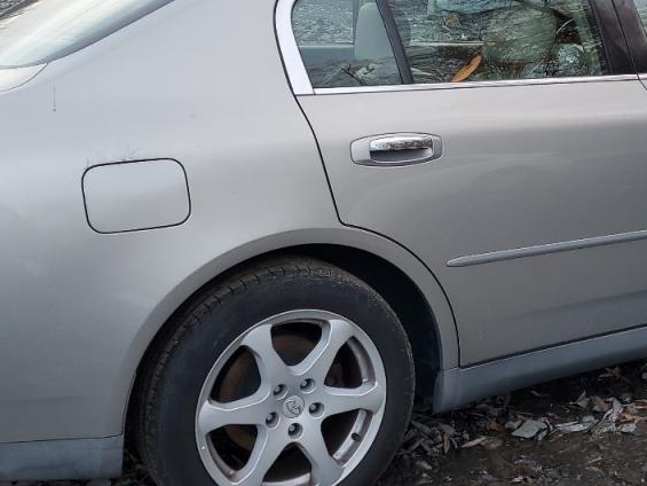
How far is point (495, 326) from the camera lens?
10.5ft

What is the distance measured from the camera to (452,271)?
121 inches

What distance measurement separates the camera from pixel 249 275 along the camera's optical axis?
2.82m

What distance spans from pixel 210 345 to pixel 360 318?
411 mm

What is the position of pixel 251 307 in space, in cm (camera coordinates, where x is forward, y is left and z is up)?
(280, 17, -16)

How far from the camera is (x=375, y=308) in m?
2.96

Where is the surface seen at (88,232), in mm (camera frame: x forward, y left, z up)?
(2643, 534, 26)

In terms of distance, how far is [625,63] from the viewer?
11.0 ft

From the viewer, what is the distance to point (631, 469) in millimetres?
3310

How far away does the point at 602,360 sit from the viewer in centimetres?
345

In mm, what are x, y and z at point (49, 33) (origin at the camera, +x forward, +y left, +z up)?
(3151, 744, 574)

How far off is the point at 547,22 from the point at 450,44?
359 mm

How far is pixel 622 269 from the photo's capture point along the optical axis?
3.34 metres

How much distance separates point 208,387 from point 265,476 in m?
0.33

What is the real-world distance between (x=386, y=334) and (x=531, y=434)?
828 mm

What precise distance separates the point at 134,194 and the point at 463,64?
3.44 feet

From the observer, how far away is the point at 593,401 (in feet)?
12.3

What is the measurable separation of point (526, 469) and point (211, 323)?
1.16 metres
